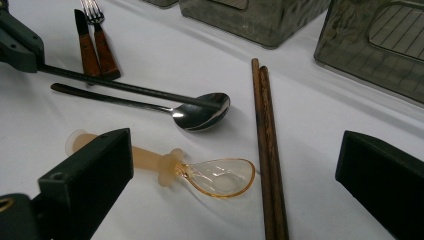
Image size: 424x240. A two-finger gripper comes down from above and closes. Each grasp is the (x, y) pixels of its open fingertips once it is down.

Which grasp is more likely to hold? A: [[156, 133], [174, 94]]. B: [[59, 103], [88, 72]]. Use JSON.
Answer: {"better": "A", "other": "off_balance"}

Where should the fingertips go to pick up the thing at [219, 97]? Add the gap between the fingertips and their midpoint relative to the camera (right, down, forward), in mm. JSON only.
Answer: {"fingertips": [[136, 121], [160, 86]], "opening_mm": 42, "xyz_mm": [-52, -14, 182]}

